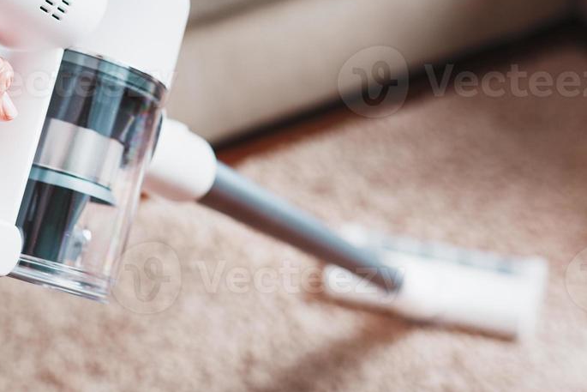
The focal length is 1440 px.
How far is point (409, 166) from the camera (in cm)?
182.0
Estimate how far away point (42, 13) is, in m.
1.014
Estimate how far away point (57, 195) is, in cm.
110.2
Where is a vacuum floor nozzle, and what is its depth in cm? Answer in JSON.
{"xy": [448, 284], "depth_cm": 159.9}
